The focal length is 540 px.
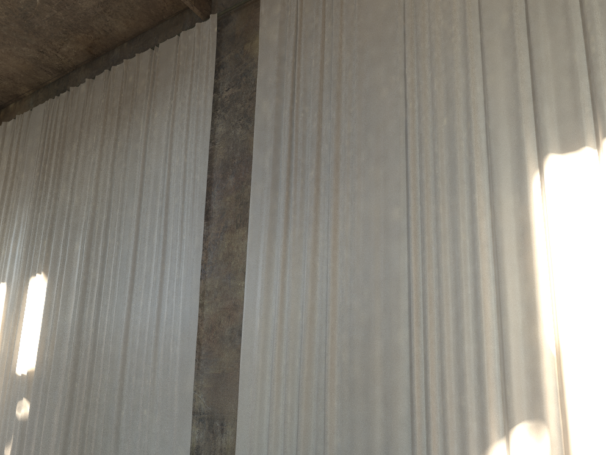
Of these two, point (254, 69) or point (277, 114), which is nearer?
point (277, 114)

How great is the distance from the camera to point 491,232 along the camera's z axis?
621 centimetres

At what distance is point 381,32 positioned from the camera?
315 inches

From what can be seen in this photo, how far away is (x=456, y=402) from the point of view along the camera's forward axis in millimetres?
5714

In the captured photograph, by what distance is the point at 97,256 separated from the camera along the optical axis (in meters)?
10.1

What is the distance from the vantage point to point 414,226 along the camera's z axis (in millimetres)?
6645

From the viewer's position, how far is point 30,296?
10902 mm

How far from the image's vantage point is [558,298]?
5.46m

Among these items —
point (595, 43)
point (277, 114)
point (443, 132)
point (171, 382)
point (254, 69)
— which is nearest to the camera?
point (595, 43)

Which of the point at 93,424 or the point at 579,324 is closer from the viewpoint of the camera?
the point at 579,324

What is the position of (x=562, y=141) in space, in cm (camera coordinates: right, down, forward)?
(284, -93, 607)

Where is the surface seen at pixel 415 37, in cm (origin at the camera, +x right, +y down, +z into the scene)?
(152, -253, 766)

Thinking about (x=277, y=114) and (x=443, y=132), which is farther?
(x=277, y=114)

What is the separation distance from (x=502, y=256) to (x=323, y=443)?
3.09 meters

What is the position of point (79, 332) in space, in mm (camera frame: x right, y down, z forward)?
(-4094, 1912, 9650)

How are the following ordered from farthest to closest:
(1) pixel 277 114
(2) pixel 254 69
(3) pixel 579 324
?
1. (2) pixel 254 69
2. (1) pixel 277 114
3. (3) pixel 579 324

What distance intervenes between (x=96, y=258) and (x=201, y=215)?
2621 millimetres

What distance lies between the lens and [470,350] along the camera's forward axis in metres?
5.81

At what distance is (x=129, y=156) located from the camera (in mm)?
10464

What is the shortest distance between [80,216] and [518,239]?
8305mm

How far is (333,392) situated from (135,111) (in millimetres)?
6984

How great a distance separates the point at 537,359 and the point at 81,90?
1077 cm

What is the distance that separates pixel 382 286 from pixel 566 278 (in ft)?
6.83
